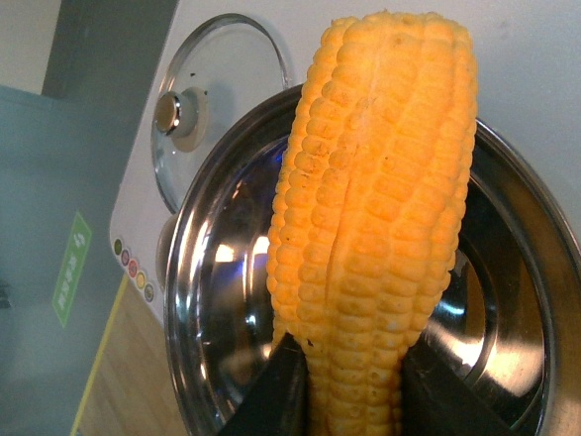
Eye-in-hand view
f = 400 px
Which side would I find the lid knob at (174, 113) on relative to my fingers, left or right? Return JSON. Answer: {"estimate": "left"}
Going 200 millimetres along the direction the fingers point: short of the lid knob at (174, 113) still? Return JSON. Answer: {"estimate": true}
